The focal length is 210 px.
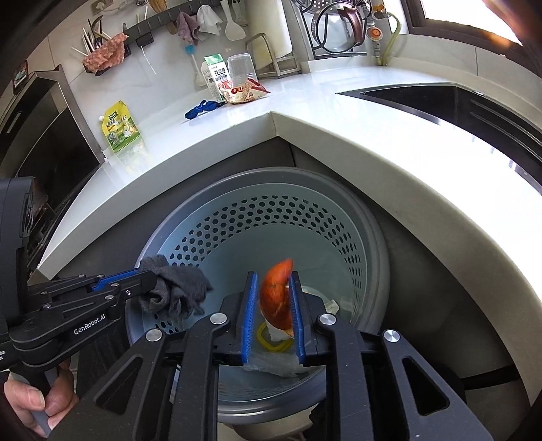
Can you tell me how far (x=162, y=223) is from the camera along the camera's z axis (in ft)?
0.81

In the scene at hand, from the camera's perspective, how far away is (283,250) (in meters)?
0.34

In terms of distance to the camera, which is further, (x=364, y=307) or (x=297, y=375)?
(x=297, y=375)

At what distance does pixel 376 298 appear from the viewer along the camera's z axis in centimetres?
11.9

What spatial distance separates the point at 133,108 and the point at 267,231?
28.29 inches

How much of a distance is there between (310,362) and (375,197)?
0.11 meters

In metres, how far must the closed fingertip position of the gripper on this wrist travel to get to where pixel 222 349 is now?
0.07

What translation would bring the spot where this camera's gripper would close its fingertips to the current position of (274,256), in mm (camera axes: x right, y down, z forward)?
(2, 5, 221)

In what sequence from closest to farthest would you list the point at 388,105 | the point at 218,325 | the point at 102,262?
the point at 218,325 → the point at 388,105 → the point at 102,262

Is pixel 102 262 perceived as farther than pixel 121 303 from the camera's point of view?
Yes

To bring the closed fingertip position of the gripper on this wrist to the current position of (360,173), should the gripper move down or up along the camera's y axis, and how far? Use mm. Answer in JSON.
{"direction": "up", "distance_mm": 78}

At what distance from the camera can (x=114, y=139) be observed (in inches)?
21.71

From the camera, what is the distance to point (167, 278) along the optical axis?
0.591ft

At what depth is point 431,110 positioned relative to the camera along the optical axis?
0.27 meters

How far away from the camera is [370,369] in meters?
0.06

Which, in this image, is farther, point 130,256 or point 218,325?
point 130,256

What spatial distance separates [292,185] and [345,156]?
104 millimetres

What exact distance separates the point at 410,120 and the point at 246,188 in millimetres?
208

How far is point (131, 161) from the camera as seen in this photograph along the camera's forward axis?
0.991ft

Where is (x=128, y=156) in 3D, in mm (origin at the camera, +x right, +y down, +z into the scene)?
(-321, -168, 361)

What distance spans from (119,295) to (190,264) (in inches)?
6.88

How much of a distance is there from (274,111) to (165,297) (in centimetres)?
23.7

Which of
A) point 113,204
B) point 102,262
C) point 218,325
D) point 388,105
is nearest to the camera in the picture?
point 218,325

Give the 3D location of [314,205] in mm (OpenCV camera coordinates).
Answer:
(50, -31, 242)

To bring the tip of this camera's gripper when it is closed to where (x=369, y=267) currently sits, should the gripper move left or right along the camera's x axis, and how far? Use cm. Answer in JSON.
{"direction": "right", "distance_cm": 7.2}

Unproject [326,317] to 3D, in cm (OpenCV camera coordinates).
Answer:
(2.2, 3.4, 7.7)

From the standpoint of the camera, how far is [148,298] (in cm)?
16.2
